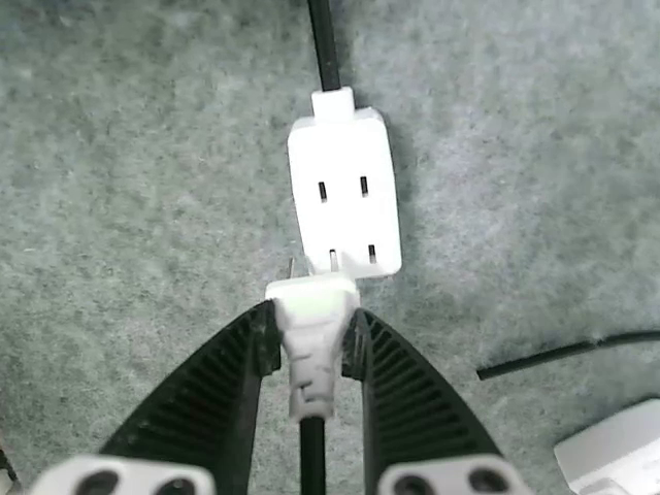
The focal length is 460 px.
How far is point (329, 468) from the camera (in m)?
0.211
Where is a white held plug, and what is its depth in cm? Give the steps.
Position in the image: (308, 300)
Opposite edges: (308, 276), (334, 399)
Span in the image = √((334 - 308)² + (399 - 276)²) = 126 px
Physical span ≈ 3.2 cm
Distance from the camera = focal length × physical span / span in the image = 460 × 3.2 / 126 = 11.7 cm
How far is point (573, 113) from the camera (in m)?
0.141
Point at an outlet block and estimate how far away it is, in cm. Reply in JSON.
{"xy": [344, 196], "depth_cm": 13.3}
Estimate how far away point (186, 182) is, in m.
0.152
